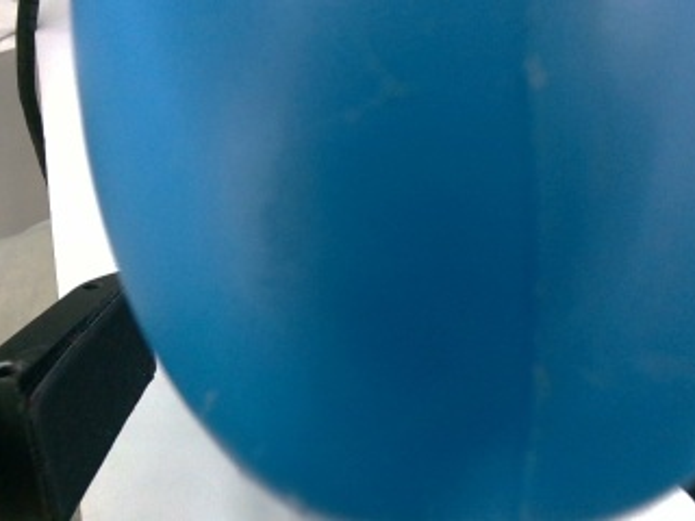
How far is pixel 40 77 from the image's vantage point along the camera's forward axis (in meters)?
0.28

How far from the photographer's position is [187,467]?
6.28 inches

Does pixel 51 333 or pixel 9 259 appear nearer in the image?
pixel 51 333

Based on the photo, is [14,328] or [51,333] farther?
[14,328]

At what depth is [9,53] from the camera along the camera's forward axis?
1.38 meters

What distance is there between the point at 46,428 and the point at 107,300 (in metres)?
0.03

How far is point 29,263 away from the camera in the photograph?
364 mm

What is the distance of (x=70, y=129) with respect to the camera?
25.1 cm

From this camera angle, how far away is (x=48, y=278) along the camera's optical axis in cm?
36.3

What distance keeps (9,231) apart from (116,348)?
46.57 inches

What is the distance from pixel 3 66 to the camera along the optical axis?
1.35 m

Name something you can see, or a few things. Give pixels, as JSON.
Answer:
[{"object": "blue bottle", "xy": [424, 239]}]

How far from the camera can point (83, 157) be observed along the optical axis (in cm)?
24.0

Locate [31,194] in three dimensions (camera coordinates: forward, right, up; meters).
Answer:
(1.065, -0.749, 0.157)

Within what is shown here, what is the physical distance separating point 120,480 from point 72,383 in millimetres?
115

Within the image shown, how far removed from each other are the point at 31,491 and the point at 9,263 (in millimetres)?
380

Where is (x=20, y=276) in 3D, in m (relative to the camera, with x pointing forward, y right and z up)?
(0.357, -0.260, -0.013)
